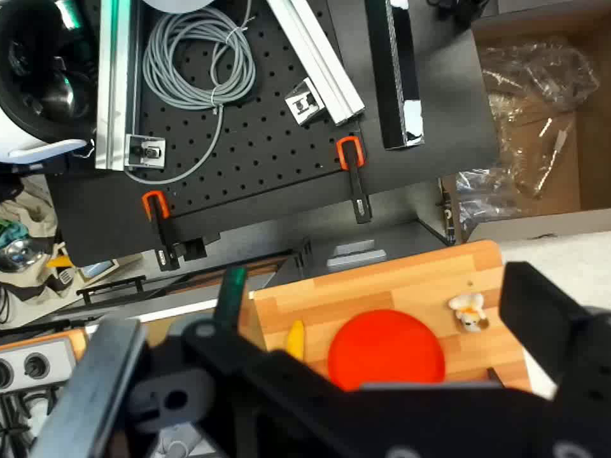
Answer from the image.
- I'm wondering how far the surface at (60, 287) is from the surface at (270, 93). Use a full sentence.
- Measured in 3D, the distance from the surface at (270, 93) to the surface at (60, 287) is 1190 mm.
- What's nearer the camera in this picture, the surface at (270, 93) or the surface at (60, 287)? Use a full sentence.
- Weighing the surface at (270, 93) against the surface at (60, 287) for camera distance, the nearer is the surface at (270, 93).
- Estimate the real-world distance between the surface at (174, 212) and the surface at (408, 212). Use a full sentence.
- The Euclidean distance from the surface at (174, 212) to the surface at (408, 212) measures 746 mm.
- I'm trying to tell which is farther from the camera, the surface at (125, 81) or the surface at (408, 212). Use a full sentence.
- In this photo, of the surface at (125, 81) and the surface at (408, 212), the more distant one is the surface at (408, 212).
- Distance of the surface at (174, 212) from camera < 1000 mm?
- yes
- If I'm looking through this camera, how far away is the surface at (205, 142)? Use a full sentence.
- The camera is separated from the surface at (205, 142) by 610 mm.
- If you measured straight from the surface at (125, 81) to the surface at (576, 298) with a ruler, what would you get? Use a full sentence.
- The surface at (125, 81) and the surface at (576, 298) are 1187 mm apart.
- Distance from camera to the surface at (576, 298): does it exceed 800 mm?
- yes
